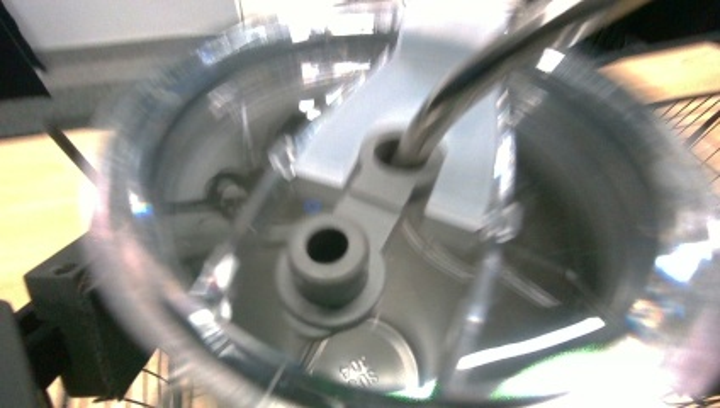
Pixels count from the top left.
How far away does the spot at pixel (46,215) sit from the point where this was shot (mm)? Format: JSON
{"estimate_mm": 242}
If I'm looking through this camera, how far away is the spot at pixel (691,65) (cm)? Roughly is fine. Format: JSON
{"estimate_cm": 35}
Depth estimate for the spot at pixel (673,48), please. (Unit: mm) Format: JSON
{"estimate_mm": 373}
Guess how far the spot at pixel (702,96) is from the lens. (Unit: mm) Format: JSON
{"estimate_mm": 324}
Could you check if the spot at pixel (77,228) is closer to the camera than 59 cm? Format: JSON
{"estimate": true}
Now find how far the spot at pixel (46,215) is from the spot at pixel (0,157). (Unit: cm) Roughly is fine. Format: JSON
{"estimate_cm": 8}
